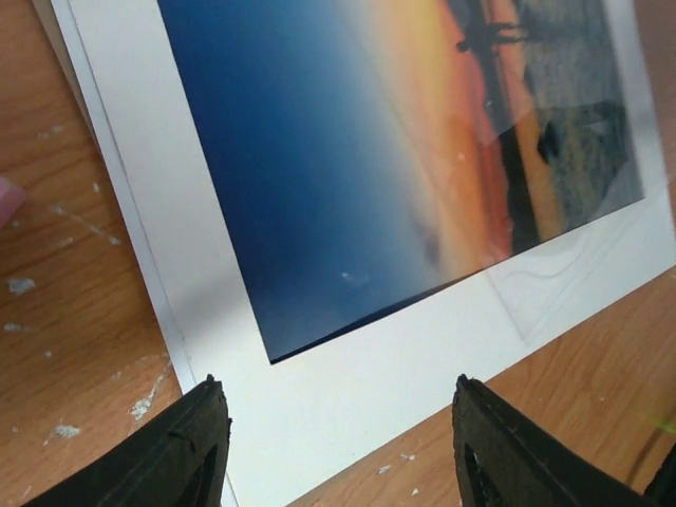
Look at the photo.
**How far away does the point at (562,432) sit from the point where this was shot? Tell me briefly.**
About 22.6 centimeters from the camera.

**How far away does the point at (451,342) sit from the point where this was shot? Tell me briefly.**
About 19.0 centimeters from the camera.

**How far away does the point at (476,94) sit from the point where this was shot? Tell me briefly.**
About 19.7 centimeters from the camera.

